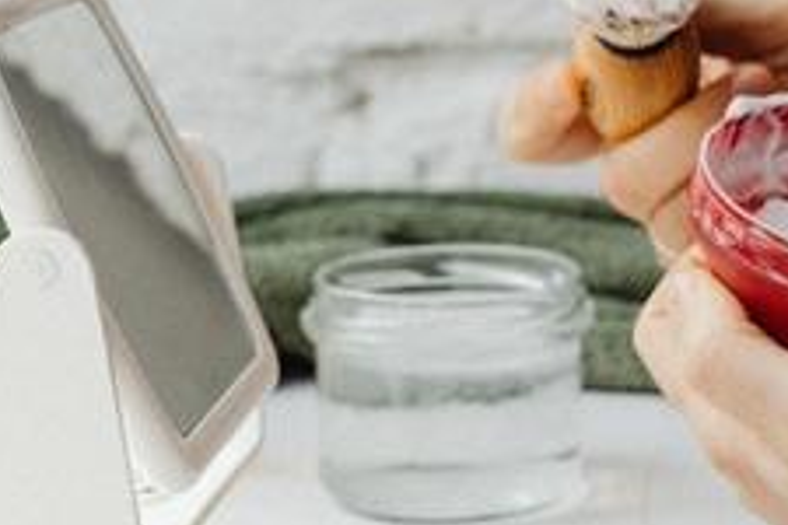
Input: Could you tell me whether the glass jar at x=450, y=379 would fit into a gap 0.1 ft wide?
Output: Nope
Input: what is distance of the green knitted cloth to the camera
Use feet. Round it. Number only.
Output: 6
